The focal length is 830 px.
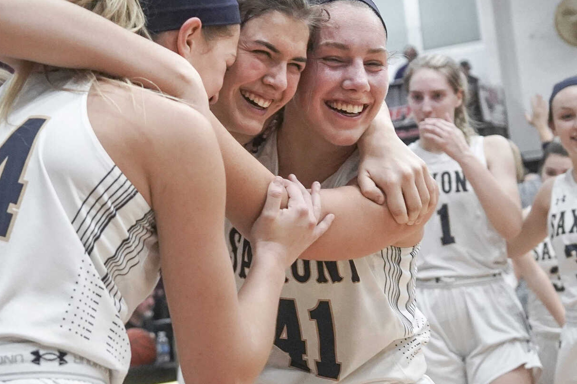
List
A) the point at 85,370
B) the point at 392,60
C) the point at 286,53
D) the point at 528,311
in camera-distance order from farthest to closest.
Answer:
the point at 528,311
the point at 392,60
the point at 286,53
the point at 85,370

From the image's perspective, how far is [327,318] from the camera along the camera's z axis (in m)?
2.30

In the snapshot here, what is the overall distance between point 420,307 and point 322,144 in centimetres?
252

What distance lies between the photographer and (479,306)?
186 inches

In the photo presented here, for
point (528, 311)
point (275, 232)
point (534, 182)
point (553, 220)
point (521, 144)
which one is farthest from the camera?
point (521, 144)

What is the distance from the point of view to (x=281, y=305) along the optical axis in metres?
2.35

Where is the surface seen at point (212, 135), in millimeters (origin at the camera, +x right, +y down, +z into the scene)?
(-141, -106, 1542)

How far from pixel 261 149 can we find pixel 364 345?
0.71 meters

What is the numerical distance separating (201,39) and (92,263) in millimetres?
732

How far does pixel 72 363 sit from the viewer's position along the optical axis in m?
1.44

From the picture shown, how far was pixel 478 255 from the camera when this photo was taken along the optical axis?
492 cm

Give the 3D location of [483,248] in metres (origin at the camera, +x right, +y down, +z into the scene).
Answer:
(1.16, 0.34, 4.93)

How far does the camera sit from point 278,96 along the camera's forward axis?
7.71ft

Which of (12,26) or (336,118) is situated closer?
(12,26)

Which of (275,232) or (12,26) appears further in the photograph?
(275,232)

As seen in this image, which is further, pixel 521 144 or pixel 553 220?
pixel 521 144

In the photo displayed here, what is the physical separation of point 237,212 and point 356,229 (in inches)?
13.3

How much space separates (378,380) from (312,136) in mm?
754

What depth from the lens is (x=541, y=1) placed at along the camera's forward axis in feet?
40.7

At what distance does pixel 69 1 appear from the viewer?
175 cm

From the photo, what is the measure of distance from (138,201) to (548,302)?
4499mm

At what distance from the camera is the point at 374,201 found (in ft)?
7.11

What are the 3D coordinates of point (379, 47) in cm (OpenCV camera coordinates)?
(27, -43, 245)
